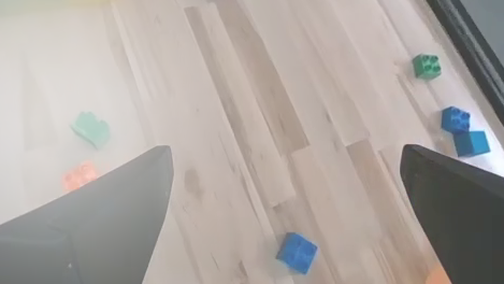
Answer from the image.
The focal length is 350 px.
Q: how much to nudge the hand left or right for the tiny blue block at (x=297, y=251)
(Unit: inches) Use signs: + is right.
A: 1
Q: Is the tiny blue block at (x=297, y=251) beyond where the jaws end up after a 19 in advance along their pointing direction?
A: no
